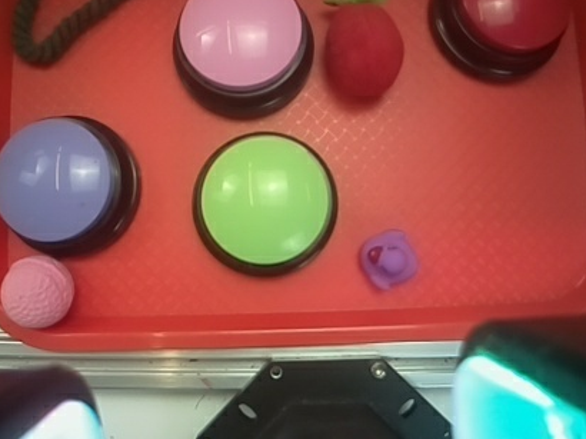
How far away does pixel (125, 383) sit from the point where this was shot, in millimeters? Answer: 280
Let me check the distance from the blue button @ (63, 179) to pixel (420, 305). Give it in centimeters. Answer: 22.1
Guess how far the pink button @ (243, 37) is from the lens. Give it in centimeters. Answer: 27.0
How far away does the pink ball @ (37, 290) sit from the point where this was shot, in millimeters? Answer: 248
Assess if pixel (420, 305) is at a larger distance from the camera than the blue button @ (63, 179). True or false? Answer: true
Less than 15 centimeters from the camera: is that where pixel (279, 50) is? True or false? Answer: false
